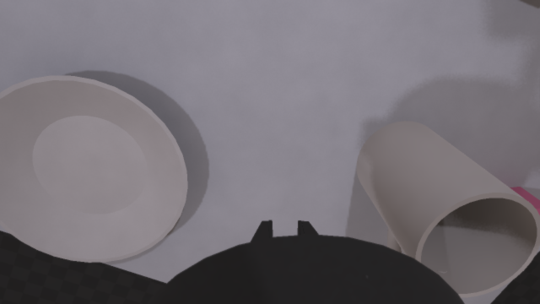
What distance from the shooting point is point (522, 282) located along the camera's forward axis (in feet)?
4.890

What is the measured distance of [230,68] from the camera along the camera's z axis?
25.6 centimetres

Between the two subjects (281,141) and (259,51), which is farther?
(281,141)

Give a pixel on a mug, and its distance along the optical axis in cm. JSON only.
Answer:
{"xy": [433, 188], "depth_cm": 20.2}

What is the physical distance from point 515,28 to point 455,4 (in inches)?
1.93

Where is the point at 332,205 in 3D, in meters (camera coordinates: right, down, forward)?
(0.052, 0.044, 0.308)

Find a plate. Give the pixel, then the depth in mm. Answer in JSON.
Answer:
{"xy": [86, 170], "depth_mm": 273}

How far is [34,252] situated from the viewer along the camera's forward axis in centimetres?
125.5

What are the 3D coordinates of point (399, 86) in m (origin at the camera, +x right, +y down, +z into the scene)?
(0.094, -0.047, 0.271)

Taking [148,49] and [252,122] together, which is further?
[252,122]

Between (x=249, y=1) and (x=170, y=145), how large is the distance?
4.26 inches

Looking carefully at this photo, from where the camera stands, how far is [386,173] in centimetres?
24.2

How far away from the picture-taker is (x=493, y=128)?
290 mm

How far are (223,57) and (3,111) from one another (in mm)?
144

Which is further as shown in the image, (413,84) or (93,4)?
(413,84)

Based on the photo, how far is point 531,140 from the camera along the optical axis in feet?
0.976

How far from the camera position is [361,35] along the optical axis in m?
0.254

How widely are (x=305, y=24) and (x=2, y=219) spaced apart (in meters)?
0.252

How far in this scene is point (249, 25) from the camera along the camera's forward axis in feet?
0.806
